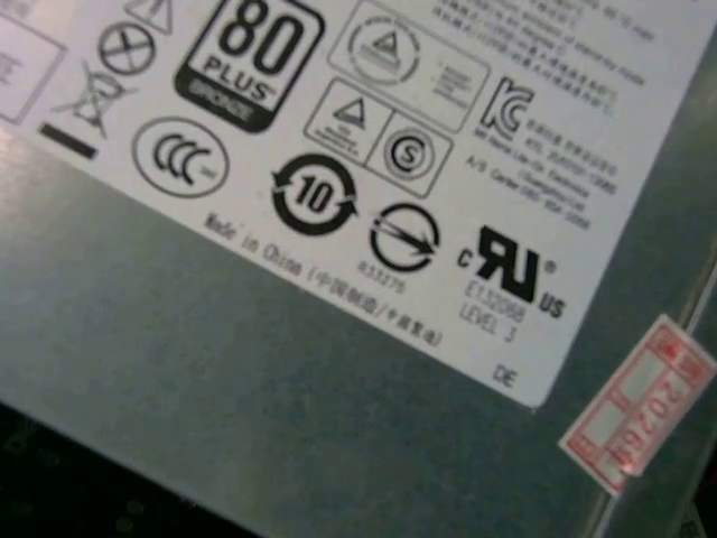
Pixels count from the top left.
In this picture, how far from the camera is pixel (x=373, y=133)?
about 3.8 cm
Which one is closer to the lens, the labelled grey power supply located at (x=281, y=371) or pixel (x=81, y=452), in this image?
the labelled grey power supply located at (x=281, y=371)
How far does the camera sit from pixel (x=168, y=409)?
about 3.5 cm
